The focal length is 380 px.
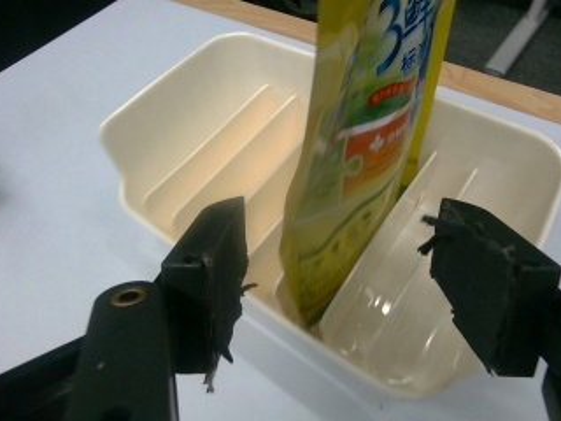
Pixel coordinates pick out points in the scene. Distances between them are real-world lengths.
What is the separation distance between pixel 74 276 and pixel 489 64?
4.692 ft

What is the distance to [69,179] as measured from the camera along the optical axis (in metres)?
0.338

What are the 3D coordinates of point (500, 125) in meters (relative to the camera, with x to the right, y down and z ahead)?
(0.118, -0.045, 0.196)

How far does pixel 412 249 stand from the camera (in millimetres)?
256

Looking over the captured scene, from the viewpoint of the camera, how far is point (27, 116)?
39.5cm

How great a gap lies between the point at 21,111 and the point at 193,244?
0.420 m

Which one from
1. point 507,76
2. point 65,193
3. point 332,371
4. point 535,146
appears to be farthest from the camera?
point 507,76

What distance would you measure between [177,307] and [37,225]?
11.67 inches

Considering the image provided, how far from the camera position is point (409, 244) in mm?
258

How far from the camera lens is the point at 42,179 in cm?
34.2

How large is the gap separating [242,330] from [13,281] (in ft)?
0.581

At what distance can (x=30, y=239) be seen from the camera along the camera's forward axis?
306 millimetres

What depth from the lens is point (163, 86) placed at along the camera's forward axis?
0.253 metres

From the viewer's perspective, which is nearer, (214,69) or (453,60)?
(214,69)

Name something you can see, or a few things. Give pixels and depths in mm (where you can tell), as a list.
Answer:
- pouch (362, 158)
- tray (160, 123): 259 mm

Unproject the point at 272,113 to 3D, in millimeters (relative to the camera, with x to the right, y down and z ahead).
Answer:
(-5, -72, 285)

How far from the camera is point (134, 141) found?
9.78 inches
